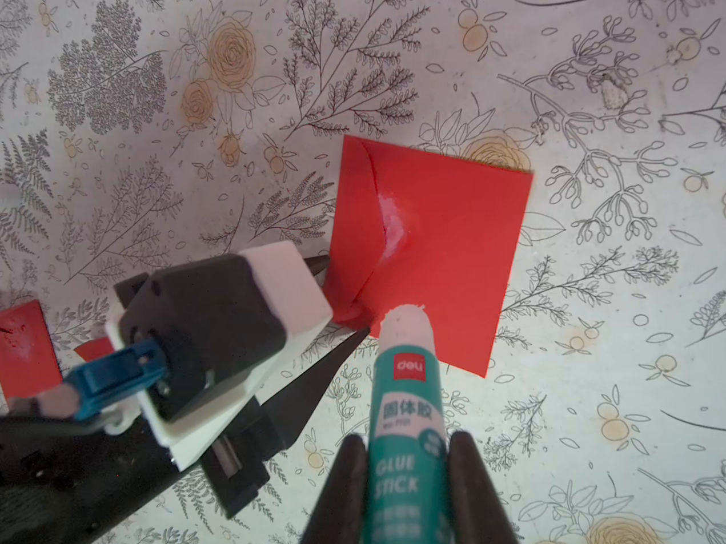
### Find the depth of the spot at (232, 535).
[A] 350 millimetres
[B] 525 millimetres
A

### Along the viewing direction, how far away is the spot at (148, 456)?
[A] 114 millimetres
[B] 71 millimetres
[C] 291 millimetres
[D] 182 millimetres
D

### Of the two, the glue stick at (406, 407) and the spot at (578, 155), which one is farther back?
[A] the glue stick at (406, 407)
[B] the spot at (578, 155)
B

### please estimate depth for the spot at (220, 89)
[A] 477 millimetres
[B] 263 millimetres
B

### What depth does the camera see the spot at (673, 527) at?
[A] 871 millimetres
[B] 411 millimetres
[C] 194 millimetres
C

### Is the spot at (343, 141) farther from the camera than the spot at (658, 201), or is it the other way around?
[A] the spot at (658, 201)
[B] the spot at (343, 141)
B

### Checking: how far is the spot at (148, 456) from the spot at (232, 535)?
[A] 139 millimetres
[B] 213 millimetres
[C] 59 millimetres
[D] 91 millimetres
B

